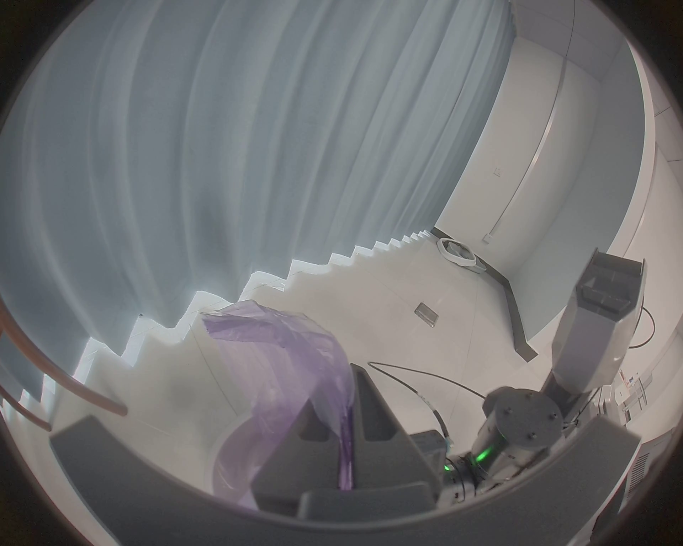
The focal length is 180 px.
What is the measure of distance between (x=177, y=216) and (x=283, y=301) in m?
0.426

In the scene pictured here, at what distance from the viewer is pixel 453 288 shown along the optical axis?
3.805 ft

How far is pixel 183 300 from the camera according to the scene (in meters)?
0.417

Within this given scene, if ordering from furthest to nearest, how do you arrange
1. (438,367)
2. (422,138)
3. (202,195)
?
(422,138) → (438,367) → (202,195)

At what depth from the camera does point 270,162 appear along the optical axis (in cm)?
42.2

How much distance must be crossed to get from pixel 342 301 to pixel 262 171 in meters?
0.534

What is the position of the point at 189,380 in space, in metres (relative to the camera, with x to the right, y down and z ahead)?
(-0.383, 0.269, 0.335)

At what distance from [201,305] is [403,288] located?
2.964ft

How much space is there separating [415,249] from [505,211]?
3.862 feet

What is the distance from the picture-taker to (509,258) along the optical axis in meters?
1.560

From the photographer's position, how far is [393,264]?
3.688 feet

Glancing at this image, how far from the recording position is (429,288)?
104.8 centimetres

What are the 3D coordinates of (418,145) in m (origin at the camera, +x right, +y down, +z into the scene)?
(0.376, -0.632, 0.755)

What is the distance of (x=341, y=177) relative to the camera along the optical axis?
58.5 centimetres

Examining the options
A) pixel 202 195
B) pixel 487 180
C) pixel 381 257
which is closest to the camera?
pixel 202 195

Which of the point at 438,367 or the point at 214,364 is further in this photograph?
the point at 438,367

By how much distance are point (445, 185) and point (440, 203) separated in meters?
0.266

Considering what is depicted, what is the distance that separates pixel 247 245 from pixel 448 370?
841 mm

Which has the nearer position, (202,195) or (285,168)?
(202,195)

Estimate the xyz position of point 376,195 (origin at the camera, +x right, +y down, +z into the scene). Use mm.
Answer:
(153, -345, 772)

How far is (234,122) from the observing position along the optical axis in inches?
9.26

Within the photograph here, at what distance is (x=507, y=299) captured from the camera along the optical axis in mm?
1380

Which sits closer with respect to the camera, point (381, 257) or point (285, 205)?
point (285, 205)
